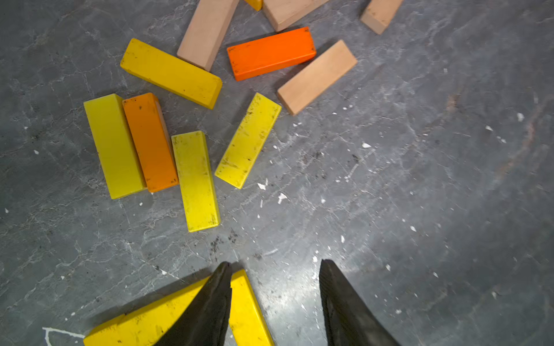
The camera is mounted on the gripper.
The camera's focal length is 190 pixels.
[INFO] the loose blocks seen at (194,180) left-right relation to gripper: left
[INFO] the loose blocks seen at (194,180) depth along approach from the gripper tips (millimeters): 100
